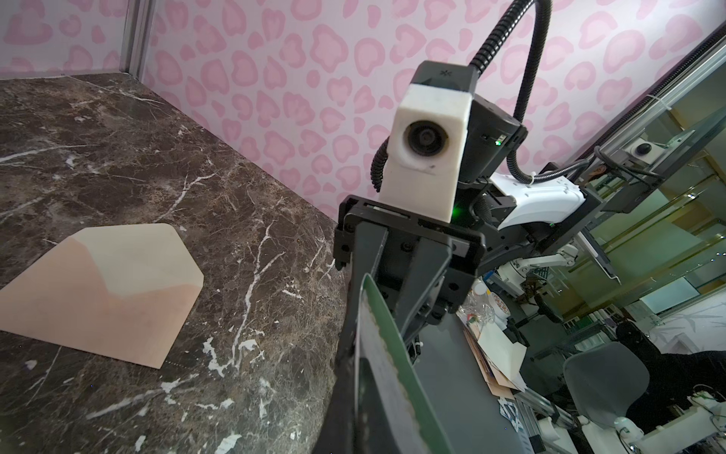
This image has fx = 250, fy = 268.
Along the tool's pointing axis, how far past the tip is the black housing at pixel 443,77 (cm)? 8 centimeters.
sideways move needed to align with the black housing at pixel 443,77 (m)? Right 0.05 meters.
